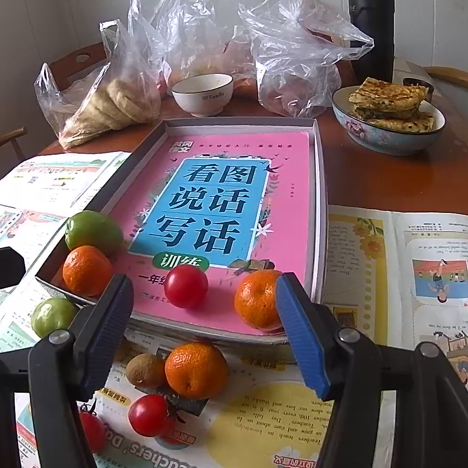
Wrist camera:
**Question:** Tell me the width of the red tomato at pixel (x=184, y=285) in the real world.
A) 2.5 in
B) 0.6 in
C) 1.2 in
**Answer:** C)

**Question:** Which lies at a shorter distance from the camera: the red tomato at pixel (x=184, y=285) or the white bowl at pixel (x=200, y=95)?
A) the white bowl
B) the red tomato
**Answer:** B)

